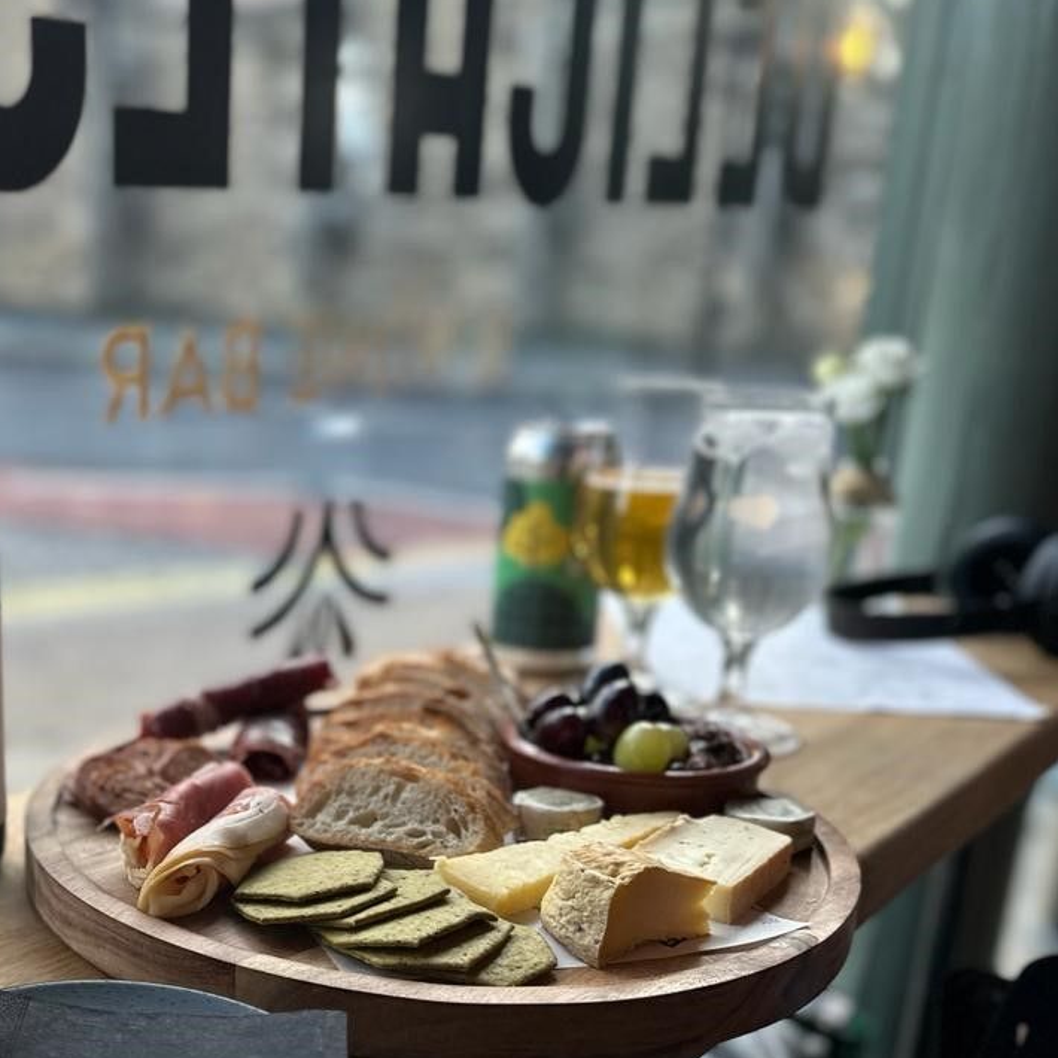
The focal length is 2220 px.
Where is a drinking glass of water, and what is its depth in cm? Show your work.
Pixel: (754, 534)
Opposite edges: (741, 732), (763, 391)
Span in pixels = √((763 - 741)² + (732 - 391)²) = 342 px
Physical span ≈ 17.1 cm
Distance = focal length × physical span / span in pixels = 2220 × 17.1 / 342 = 111.0 cm
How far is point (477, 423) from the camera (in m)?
1.512
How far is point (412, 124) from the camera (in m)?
1.249
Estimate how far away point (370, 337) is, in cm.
135.4
